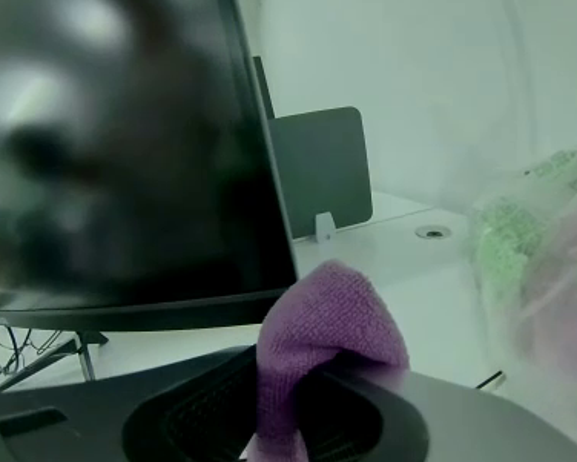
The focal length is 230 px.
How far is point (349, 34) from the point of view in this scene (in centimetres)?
79.9

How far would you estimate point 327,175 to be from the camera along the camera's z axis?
1.571 ft

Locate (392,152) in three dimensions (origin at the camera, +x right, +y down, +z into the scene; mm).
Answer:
(370, -279, 769)

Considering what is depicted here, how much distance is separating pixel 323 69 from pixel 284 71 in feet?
3.38

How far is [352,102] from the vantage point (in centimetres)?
96.6

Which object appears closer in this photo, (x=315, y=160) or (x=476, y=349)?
(x=476, y=349)

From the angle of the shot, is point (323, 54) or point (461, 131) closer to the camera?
point (461, 131)

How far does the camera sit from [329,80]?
1135 mm

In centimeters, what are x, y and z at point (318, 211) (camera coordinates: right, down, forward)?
(6.6, -4.4, 50.5)

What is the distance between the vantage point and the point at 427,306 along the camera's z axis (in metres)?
0.27

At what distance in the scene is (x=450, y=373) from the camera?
0.587ft

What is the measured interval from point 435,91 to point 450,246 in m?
0.41

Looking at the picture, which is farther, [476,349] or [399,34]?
[399,34]

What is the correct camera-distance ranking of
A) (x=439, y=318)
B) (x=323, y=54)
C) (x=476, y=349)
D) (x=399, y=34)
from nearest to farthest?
(x=476, y=349) → (x=439, y=318) → (x=399, y=34) → (x=323, y=54)

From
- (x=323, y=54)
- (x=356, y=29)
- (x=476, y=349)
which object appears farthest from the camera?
(x=323, y=54)

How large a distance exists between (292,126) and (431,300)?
1.266 ft

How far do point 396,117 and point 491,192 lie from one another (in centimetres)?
41.2

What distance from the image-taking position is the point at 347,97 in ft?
3.27

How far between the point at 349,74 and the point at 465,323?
41.91 inches

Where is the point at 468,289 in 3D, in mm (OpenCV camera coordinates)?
(255, 81, 277)

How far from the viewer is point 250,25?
269.1cm

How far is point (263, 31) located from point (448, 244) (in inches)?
127.69

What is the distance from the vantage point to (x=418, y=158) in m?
0.64
